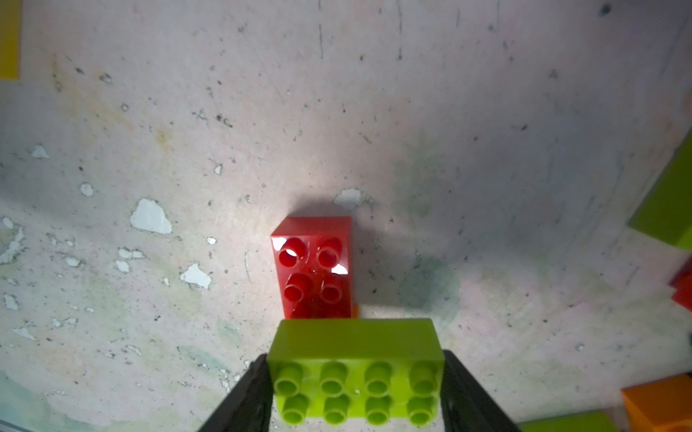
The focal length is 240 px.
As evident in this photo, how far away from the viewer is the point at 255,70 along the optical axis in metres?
0.097

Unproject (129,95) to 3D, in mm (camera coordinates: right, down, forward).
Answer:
(-94, -51, 104)

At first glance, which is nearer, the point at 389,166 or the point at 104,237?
the point at 389,166

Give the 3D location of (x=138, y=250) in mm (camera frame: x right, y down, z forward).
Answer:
(-114, 14, 132)

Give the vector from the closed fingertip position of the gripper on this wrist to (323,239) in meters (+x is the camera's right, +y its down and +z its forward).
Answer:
(-0.011, -0.045, 0.000)

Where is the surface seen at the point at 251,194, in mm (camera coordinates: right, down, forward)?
(-47, -12, 116)

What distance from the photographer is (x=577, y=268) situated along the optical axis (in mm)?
115

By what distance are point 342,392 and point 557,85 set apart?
12.8 centimetres

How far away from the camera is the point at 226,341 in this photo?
150 mm

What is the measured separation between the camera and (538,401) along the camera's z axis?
148 millimetres

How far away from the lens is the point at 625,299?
0.391 ft

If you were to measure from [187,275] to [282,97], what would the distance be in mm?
104

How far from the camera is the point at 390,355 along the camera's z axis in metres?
0.080

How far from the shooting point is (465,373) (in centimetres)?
8.0

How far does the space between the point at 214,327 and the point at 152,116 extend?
0.110m

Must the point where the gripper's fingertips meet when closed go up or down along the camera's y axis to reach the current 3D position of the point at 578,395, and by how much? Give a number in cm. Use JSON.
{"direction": "down", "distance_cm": 4.5}

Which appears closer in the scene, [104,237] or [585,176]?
[585,176]

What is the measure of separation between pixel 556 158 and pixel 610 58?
34 millimetres

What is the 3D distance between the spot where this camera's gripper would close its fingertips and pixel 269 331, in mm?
70

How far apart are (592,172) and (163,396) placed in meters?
0.281

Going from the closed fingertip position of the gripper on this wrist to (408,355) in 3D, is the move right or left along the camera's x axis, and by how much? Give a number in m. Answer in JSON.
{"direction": "right", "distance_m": 0.019}

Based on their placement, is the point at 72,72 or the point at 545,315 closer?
the point at 72,72

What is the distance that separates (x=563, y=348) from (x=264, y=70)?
0.196 m

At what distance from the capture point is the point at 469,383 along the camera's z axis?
0.074 meters

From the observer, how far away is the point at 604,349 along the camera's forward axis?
0.130m
